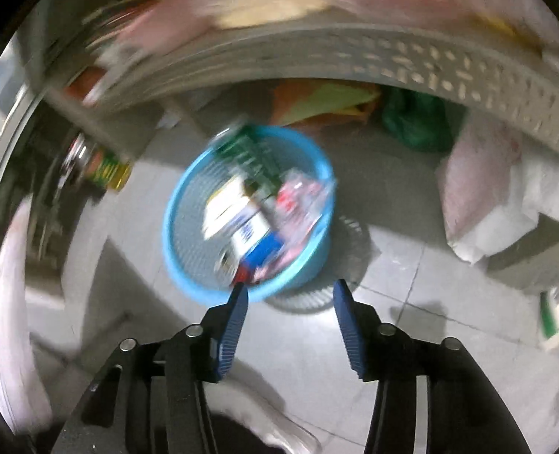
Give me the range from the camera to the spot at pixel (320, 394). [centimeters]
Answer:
35.3cm or so.
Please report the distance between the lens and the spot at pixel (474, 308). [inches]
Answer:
Depth: 11.7in.
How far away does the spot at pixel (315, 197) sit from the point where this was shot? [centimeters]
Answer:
Depth: 27.2cm.
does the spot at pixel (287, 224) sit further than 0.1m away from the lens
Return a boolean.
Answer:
True
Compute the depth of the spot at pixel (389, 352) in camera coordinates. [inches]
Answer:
2.4in, roughly.
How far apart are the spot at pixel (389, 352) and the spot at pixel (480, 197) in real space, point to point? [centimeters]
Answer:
It's about 36.2cm.
